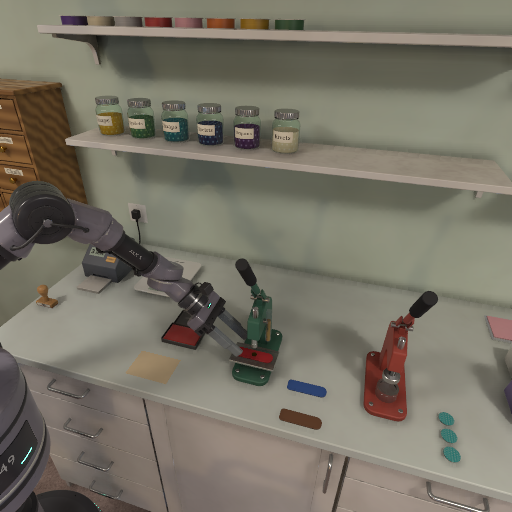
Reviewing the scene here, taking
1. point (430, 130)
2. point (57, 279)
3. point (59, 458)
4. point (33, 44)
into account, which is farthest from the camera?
point (57, 279)

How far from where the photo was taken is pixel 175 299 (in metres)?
0.922

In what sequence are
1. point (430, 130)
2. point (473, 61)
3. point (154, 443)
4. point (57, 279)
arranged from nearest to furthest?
point (473, 61), point (430, 130), point (154, 443), point (57, 279)

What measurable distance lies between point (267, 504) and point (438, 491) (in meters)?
0.511

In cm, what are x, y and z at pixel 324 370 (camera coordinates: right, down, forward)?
(18.5, 30.9, 100.6)

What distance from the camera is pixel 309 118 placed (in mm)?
1127

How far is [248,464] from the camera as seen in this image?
41.23 inches

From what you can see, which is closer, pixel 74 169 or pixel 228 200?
pixel 228 200

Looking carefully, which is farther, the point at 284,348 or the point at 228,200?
the point at 228,200

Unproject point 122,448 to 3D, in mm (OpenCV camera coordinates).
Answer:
(-438, 631, 1222)

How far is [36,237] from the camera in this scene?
0.673m

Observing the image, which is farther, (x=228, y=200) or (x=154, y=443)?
(x=228, y=200)

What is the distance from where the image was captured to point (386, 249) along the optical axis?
1.269 metres

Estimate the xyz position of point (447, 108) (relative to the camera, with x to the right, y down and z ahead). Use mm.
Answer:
(520, -400, 1012)

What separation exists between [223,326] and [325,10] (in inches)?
36.29

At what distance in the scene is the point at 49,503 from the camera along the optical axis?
1271 millimetres

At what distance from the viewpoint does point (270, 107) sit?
3.750 ft

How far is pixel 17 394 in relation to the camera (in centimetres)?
79.1

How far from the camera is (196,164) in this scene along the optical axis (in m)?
1.313

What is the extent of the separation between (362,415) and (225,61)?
1046mm

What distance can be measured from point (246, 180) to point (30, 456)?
3.168 ft

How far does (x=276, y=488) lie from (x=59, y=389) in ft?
2.343

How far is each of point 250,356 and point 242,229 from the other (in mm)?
553
